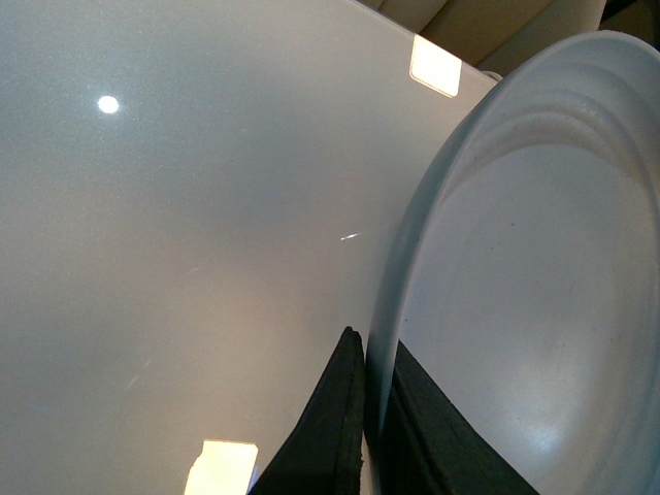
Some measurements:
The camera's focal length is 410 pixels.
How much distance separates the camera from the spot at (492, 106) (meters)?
0.089 m.
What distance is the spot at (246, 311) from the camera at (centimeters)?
41.7 cm.
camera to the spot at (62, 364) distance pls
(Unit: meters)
0.343 m.
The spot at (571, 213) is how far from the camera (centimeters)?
15.2 cm.
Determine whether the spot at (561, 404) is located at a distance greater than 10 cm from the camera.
Yes.
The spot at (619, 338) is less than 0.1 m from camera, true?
No.
